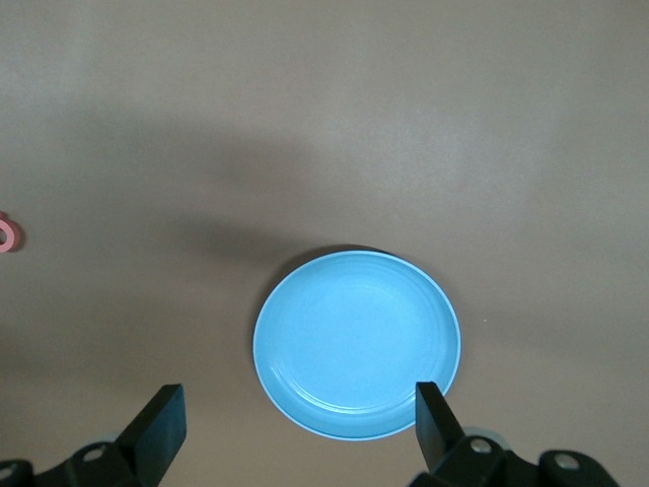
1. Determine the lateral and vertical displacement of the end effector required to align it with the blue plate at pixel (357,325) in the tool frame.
Right by 43 mm, down by 46 mm
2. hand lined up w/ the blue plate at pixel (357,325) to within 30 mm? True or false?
False
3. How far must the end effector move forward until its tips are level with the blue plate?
Roughly 222 mm
